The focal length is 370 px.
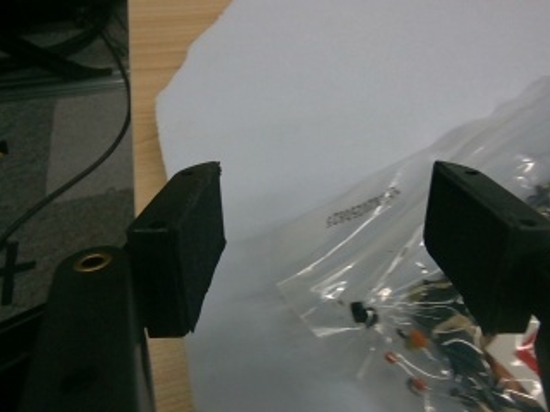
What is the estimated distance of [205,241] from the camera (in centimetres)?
9.2

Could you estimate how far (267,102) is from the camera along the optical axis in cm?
18.7

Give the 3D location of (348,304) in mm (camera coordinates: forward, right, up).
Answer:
(124, 25, -33)

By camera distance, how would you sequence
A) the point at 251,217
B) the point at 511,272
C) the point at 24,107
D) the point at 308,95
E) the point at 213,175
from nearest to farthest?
the point at 511,272 → the point at 213,175 → the point at 251,217 → the point at 308,95 → the point at 24,107

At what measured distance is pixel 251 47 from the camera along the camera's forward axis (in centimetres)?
20.9

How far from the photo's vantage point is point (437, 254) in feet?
0.325

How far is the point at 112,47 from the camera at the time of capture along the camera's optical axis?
4.159 feet

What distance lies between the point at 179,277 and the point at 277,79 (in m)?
0.145

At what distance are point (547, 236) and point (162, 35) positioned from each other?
246 mm

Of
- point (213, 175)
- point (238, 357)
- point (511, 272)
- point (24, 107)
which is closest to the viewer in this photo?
point (511, 272)

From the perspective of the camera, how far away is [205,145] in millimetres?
171

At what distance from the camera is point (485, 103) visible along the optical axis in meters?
0.191

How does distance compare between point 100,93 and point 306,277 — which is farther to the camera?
point 100,93

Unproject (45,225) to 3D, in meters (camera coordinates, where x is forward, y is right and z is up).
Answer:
(0.984, -0.581, -0.050)

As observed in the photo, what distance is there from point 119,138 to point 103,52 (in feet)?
1.104

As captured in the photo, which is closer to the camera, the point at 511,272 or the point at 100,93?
the point at 511,272

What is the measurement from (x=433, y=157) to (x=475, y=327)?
82mm

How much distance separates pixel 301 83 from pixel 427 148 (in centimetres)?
7.3

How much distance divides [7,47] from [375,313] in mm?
1258

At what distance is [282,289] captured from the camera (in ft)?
0.434

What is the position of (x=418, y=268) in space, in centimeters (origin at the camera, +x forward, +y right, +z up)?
(12.9, 5.1, -2.2)

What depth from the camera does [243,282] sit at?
137 millimetres

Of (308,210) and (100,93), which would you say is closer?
(308,210)
